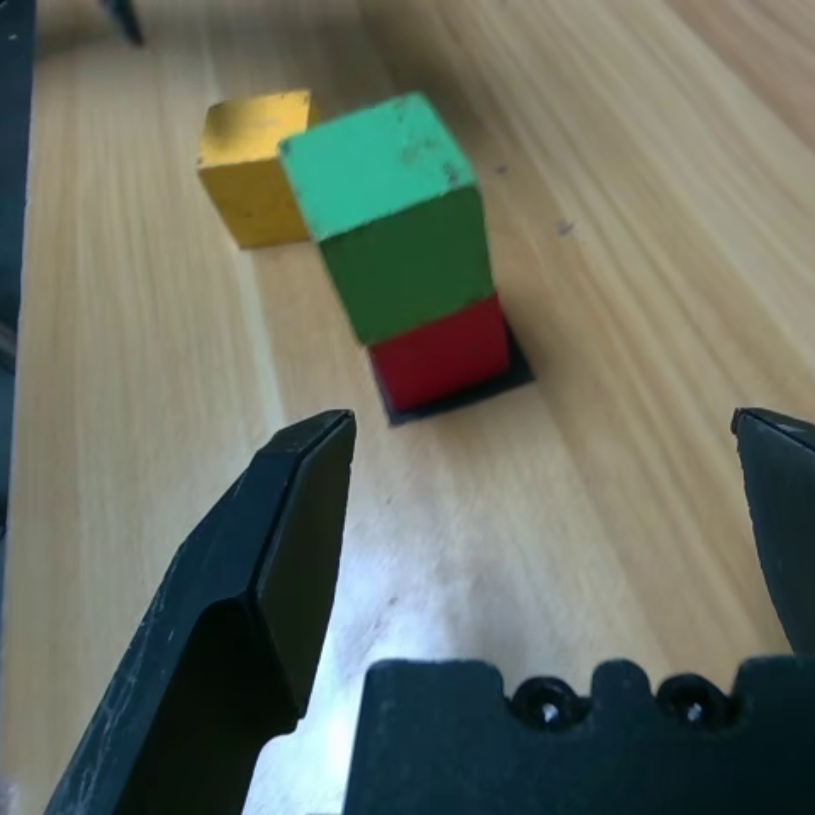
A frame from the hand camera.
If the hand sits mid-frame, which side of it, left or right, has more room to spare because of the yellow block at (240,170)?
Answer: Right.
If a cover slid in from the right edge of the image, would the red block at (455,352) be hidden before or after the yellow block at (240,170)?
Answer: Before.
Suppose a lens blur is added that grows stronger with distance from the camera. Which of the green block at (384,182) or the yellow block at (240,170) would be more blurred?
Answer: The yellow block.
Were the two exactly the same model, which would appear bigger in this gripper's view, the yellow block at (240,170) or the green block at (384,182)?
Answer: The green block.
